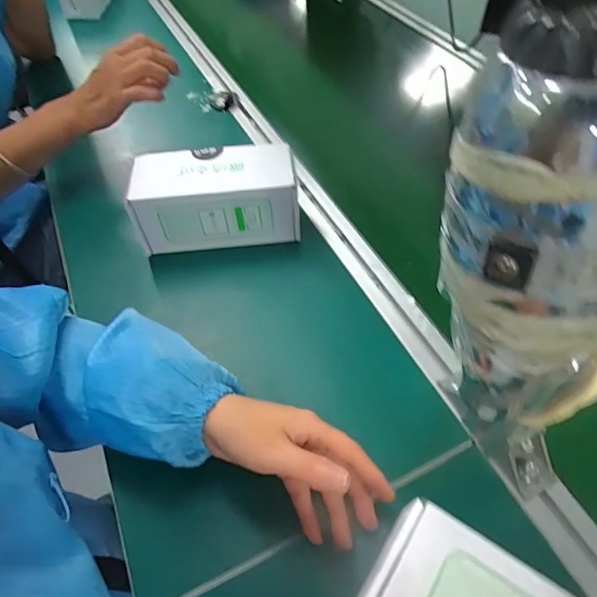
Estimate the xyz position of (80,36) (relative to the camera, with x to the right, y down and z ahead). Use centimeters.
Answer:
(-51.2, -61.5, 105.6)

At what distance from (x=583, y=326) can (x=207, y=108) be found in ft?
2.411

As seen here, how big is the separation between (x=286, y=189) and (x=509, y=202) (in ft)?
1.197

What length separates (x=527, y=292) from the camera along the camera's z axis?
0.158 metres

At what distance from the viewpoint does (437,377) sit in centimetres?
43.1

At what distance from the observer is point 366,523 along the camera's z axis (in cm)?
35.4

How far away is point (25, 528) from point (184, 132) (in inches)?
27.70

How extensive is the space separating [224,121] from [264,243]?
32.2cm

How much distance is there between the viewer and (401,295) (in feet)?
1.637

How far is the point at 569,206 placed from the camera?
0.426 feet

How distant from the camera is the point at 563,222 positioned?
0.439 feet

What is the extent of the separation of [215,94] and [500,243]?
739 millimetres

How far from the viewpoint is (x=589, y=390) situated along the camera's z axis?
231 millimetres

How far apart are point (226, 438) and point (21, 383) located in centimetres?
15.1

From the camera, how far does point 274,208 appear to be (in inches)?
20.20

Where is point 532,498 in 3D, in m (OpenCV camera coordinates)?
(0.190, 0.162, 0.364)

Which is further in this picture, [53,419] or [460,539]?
[53,419]

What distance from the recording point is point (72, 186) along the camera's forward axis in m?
0.622

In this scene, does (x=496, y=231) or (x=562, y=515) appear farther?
(x=562, y=515)

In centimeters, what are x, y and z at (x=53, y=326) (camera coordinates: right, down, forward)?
(-19.7, 2.3, 36.2)

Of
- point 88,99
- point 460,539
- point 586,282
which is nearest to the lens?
point 586,282

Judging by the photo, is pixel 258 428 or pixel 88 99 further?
pixel 88 99

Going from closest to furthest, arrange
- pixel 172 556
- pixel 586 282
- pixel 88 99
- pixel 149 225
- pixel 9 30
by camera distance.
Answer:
pixel 586 282 → pixel 172 556 → pixel 149 225 → pixel 88 99 → pixel 9 30
